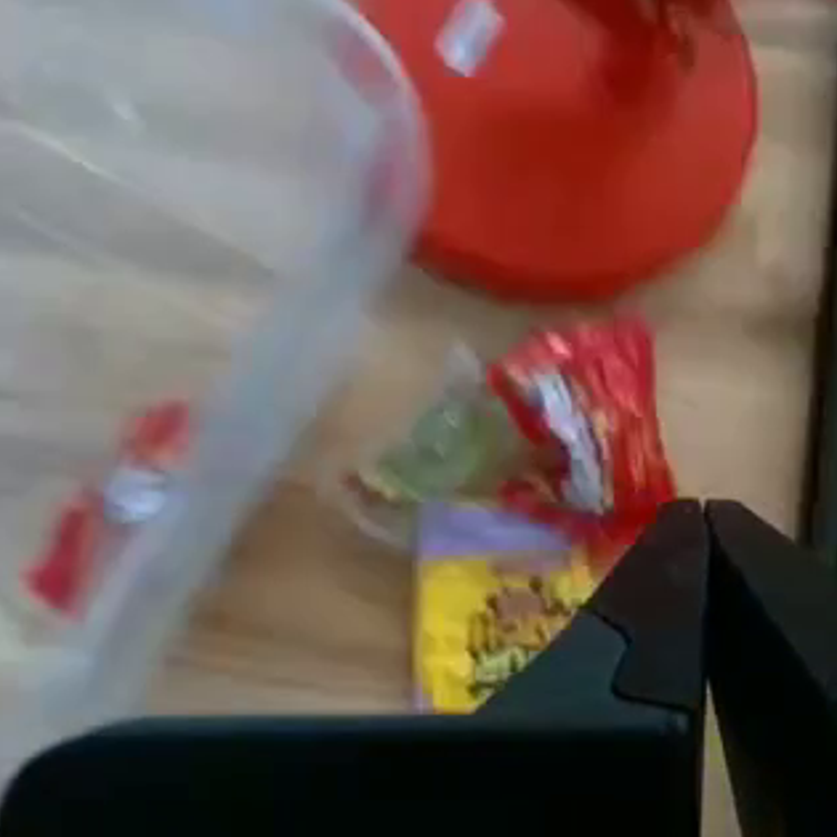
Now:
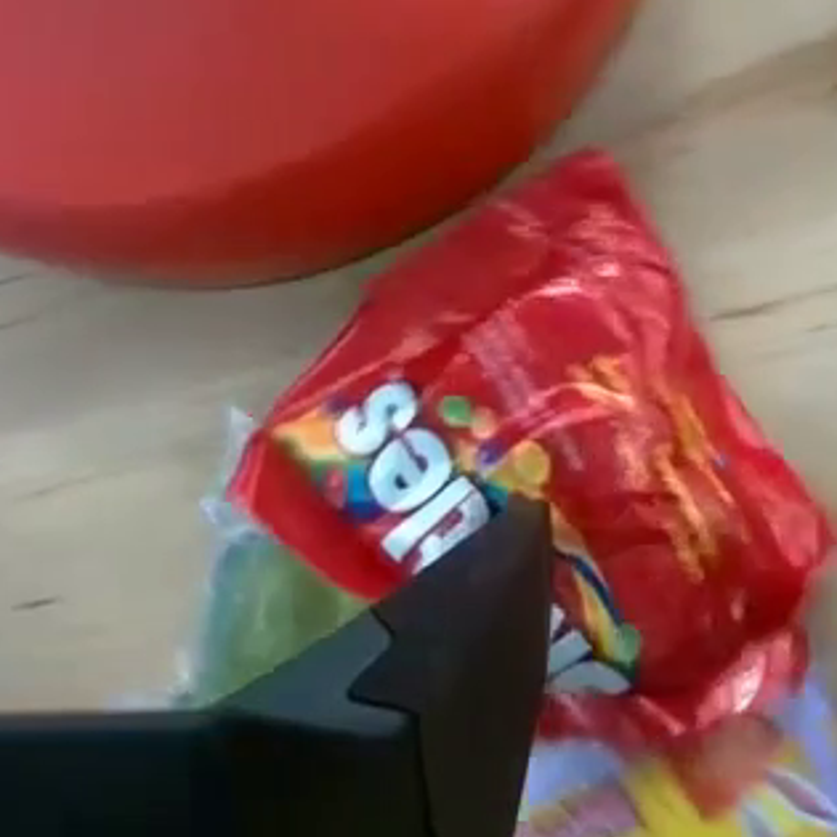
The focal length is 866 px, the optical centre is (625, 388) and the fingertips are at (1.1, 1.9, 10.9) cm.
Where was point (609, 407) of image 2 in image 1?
[627, 411]
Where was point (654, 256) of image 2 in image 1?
[650, 361]
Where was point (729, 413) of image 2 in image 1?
[657, 429]
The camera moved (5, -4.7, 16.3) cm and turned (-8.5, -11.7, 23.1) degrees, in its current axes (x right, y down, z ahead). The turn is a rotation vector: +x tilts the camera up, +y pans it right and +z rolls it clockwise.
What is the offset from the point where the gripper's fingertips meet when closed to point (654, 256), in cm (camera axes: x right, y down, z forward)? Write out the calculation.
Same point in image 1: (650, 361)
Lens distortion: small
Corrected for the turn = (650, 361) rotated by (8.5, 11.7, -23.1) degrees = (788, 187)
Parallax in x = 788 - 654 = 134 px
Pixels from centre = 788 - 625 = 163 px
Depth = (focal length × move right - pixels from centre × move ahead) / parallax = (866 × 5 - 163 × 16.3) / 134 = (4330 - 2656.9) / 134 = 1673.1 / 134 = 12.5 cm
Right of the camera = (x - centre x) × depth / focal length = (654 - 625) × 12.5 / 866 = 0.4 cm
Down from the camera = (y - centre y) × depth / focal length = (256 - 388) × 12.5 / 866 = -1.9 cm
From the fingertips = (right, down, depth) - fingertips = (0.4, -1.9, 12.5) - (1.1, 1.9, 10.9) = (-0.7, -3.8, 1.6) cm
Between the fingers? no
